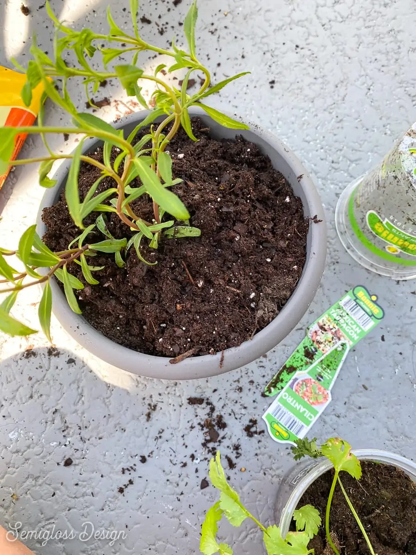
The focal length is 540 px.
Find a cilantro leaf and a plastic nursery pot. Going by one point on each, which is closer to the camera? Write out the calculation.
Cilantro leaf: at (226, 493), depth ≈ 40.7 cm
Plastic nursery pot: at (266, 333), depth ≈ 46.6 cm
Comparison: 40.7 < 46.6
Closer: cilantro leaf
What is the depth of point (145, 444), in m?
0.576
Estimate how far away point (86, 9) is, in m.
0.657
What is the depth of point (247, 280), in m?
0.495
